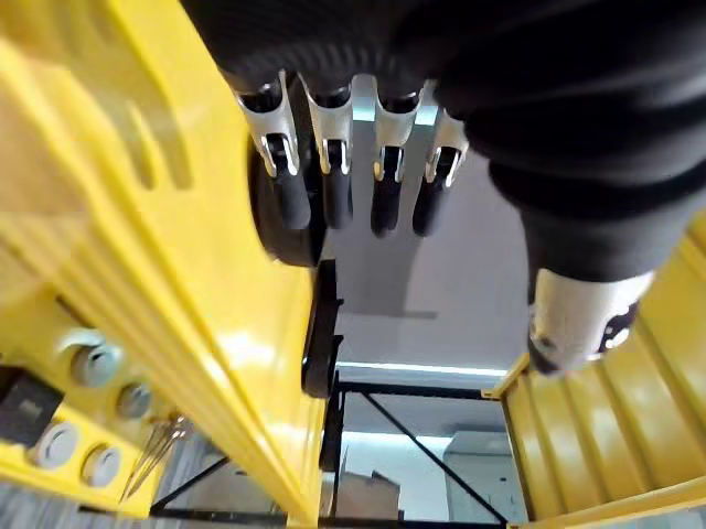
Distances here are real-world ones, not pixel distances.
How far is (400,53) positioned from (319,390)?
55.2 centimetres

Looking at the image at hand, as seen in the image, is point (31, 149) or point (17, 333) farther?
point (17, 333)

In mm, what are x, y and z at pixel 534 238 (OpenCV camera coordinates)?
(37, -10, 74)

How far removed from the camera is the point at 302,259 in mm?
334

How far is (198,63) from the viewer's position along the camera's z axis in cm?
18.6

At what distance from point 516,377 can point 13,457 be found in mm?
1270

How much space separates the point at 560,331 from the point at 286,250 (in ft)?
0.899

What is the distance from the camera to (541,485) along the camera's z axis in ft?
3.345

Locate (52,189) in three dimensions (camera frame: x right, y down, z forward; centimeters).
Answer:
(-11.9, -3.7, 13.3)

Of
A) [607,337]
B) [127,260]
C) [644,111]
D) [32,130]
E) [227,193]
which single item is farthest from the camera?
[227,193]

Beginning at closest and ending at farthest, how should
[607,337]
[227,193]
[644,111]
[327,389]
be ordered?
[644,111]
[607,337]
[227,193]
[327,389]

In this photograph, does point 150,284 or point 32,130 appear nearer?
point 32,130

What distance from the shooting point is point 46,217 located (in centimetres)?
14.2

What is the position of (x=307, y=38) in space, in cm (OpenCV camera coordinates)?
(-1.0, -4.6, 6.4)

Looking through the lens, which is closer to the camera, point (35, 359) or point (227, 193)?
point (227, 193)

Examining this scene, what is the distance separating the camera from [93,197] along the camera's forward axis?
0.136m

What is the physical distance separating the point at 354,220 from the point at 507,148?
41.08 inches

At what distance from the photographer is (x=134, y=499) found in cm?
87.0

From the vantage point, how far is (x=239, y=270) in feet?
0.877

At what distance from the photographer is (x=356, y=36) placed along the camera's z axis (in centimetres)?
6.1

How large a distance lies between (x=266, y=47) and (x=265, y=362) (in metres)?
0.316

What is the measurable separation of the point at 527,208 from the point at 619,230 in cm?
1.6

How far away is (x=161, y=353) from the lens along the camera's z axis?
0.707 feet
